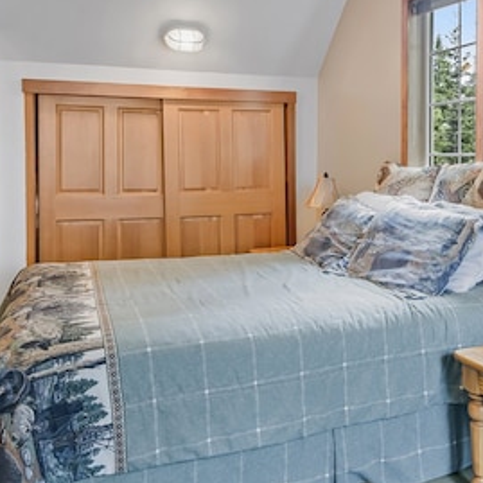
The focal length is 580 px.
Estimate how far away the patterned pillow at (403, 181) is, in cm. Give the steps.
Edges: (377, 174), (434, 184)
Actual size ~ 29.0 cm
Size in the image = sqrt((434 - 377)**2 + (184 - 174)**2) = 58 px
Distance = focal length * actual size / size in the image = 580 * 29.0 / 58 = 290.0 cm
